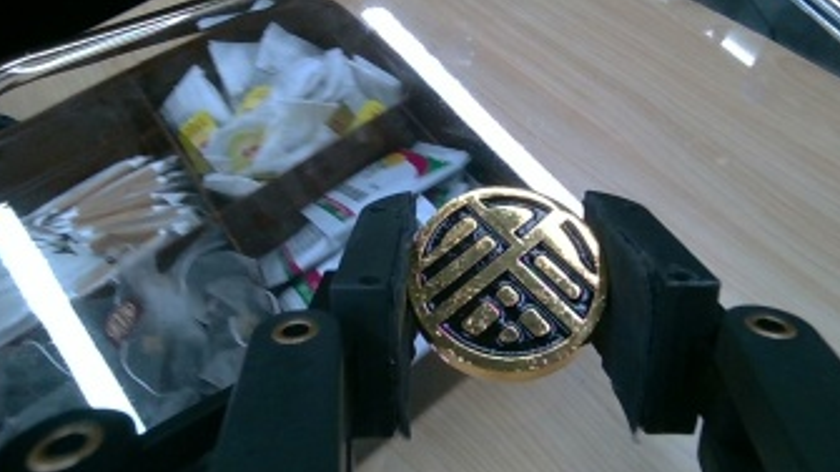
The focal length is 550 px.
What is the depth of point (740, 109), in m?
0.344
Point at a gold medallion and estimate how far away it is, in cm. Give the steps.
Location: (507, 277)
Opposite edges: (507, 189), (507, 377)
Size in pixels = 377 − 189 = 188 px
True size ≈ 3.2 cm
Depth = focal length × true size ÷ size in pixels = 550 × 3.2 ÷ 188 = 9.4 cm
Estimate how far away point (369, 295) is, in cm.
7.2
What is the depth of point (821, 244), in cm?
28.6
